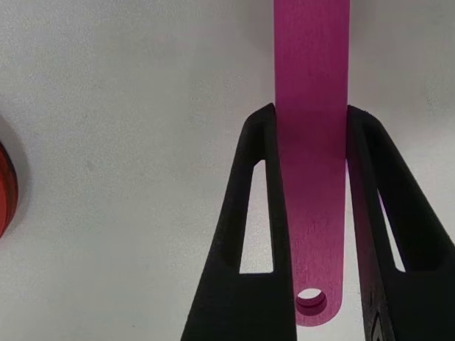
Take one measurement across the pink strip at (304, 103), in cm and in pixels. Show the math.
Physical size ≈ 1.7 cm
Opposite edges: (276, 103), (346, 103)
Size in pixels = 346 − 276 = 70 px
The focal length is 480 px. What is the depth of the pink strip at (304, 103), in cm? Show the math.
Depth = focal length × physical size / size in pixels = 480 × 1.7 / 70 = 11.7 cm
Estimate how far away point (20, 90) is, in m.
0.136
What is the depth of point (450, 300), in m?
0.073
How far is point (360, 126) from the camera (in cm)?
11.1
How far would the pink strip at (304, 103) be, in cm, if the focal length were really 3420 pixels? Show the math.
Depth = focal length × physical size / size in pixels = 3420 × 1.7 / 70 = 83.1 cm
